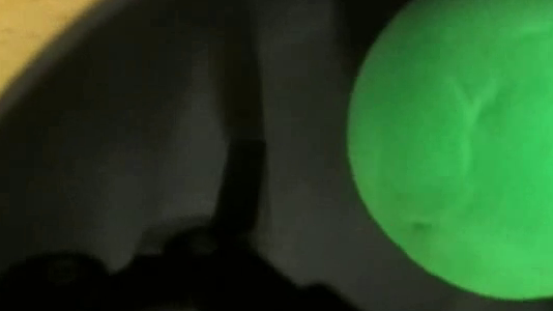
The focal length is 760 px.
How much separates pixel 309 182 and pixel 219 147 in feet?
0.074

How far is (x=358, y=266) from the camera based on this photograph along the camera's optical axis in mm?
186

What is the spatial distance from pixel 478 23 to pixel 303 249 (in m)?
0.076

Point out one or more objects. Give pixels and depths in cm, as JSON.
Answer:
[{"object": "green ball-shaped fruit toy", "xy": [522, 132], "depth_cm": 12.2}]

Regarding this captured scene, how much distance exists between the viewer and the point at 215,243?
117 millimetres

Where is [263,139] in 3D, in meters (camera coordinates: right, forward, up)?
(-0.003, 0.163, 0.003)

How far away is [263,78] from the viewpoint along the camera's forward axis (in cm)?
15.7

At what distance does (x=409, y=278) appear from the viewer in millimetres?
191

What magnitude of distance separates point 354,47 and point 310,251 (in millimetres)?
52

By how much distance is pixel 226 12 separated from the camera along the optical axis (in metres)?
0.148

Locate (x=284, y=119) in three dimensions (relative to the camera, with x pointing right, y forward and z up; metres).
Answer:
(0.002, 0.162, 0.008)

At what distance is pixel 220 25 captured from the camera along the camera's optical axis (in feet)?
0.488

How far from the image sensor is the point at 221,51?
15.2cm

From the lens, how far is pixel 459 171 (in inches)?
4.98
